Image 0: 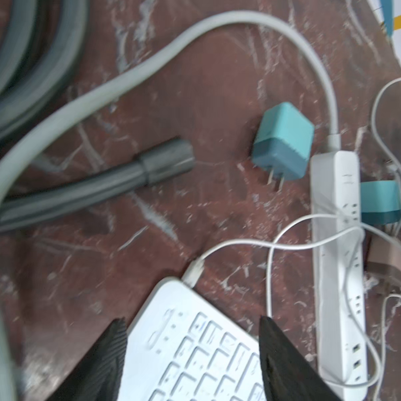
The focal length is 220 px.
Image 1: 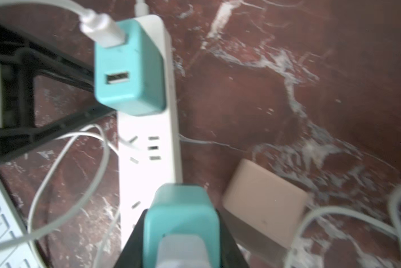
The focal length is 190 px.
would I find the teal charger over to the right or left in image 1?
Left
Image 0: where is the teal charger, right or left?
Right
